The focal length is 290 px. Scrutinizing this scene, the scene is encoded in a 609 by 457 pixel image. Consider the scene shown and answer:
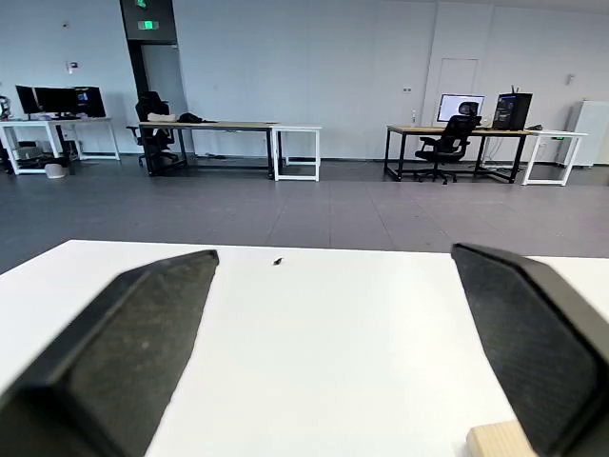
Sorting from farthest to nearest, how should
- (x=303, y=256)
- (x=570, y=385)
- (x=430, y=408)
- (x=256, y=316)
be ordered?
(x=303, y=256)
(x=256, y=316)
(x=430, y=408)
(x=570, y=385)

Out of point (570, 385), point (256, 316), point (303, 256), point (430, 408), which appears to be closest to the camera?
point (570, 385)

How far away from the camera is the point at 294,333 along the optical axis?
0.321 metres

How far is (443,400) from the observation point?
25.1 centimetres

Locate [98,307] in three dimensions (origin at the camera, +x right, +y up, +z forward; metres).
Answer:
(-0.042, -0.012, 0.055)

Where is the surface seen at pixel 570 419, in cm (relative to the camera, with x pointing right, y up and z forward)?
(4.6, -3.2, 5.1)

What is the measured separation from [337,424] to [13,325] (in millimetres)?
374

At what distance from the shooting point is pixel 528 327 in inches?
2.44

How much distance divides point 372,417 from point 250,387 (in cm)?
10.7

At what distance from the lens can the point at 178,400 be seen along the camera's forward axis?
0.798 ft

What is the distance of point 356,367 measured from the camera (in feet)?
0.924

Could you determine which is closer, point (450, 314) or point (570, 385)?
point (570, 385)

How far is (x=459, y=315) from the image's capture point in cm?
35.9

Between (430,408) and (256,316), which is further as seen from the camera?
(256,316)

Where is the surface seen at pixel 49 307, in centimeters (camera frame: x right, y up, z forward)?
(-32.8, -8.0, 35.3)

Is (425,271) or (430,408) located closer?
(430,408)

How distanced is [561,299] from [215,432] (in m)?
0.244

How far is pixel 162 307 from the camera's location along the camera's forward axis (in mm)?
66

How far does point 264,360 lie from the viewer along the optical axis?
285 millimetres

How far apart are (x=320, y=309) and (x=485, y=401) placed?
18.8 cm

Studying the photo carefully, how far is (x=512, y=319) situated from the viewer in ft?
0.220

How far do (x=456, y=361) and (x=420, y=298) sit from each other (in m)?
0.107

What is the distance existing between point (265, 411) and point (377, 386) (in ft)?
0.330
